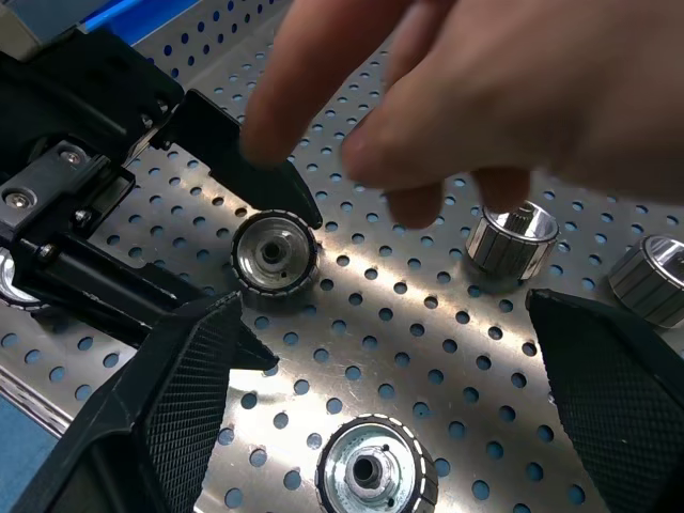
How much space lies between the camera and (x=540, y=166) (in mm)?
75

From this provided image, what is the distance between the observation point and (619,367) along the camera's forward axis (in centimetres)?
7.1

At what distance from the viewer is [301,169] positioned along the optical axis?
0.25m

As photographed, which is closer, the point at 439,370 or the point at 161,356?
the point at 161,356

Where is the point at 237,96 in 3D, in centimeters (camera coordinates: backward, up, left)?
(-29.0, 10.8, 6.7)

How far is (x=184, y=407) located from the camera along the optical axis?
0.07 metres

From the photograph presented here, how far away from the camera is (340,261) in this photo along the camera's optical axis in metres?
0.22

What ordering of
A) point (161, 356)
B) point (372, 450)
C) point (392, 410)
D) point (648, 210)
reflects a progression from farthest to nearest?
point (648, 210) → point (392, 410) → point (372, 450) → point (161, 356)

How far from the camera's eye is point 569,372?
86 mm

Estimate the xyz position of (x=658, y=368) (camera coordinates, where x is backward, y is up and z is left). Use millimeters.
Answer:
(-64, -17, -50)

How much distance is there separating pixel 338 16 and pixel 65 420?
0.18 m

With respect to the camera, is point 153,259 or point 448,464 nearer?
point 448,464

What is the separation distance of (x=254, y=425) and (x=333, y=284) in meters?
0.07

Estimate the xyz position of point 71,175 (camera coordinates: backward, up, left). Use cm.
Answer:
(-11.4, 2.1, 7.2)

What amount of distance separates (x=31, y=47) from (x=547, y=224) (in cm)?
20.2

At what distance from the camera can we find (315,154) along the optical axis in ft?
0.84

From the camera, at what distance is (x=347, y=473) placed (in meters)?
0.14

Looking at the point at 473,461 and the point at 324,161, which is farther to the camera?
the point at 324,161

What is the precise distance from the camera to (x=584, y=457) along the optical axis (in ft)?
0.26

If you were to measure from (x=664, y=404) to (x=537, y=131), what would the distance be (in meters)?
0.04

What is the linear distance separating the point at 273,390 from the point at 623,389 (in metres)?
0.14

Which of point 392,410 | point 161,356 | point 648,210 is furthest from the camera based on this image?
point 648,210

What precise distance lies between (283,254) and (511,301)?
0.11 m
